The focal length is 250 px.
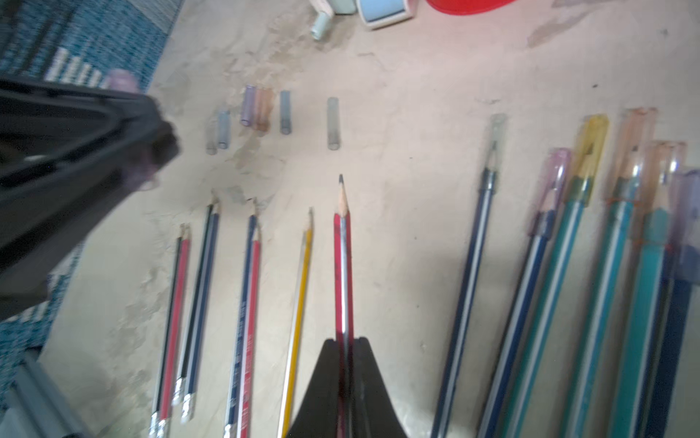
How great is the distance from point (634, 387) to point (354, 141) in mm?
194

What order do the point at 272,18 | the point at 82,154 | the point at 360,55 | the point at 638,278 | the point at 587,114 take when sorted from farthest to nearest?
the point at 272,18 → the point at 360,55 → the point at 587,114 → the point at 638,278 → the point at 82,154

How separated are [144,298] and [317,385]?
30.1 centimetres

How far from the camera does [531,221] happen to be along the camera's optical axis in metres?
0.135

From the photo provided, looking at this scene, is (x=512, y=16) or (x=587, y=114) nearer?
(x=587, y=114)

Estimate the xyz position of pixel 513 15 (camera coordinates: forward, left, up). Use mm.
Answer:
(172, -117, 131)

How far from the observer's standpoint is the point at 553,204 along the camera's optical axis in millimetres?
128

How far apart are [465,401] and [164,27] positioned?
2.361 feet

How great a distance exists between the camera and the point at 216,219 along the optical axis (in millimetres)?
251

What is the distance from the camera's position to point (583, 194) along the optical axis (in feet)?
0.405

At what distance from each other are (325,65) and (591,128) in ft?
0.693

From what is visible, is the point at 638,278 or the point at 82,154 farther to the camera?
the point at 638,278

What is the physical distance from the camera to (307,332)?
17.5cm

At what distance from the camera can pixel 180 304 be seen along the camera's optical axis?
240 millimetres

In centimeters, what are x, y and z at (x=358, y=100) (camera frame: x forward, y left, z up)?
(21.3, -1.1, 9.4)

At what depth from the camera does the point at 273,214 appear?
221mm

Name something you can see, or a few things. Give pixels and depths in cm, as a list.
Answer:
- red striped pencil [343,258]: 10.1 cm

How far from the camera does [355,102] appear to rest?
21.4cm
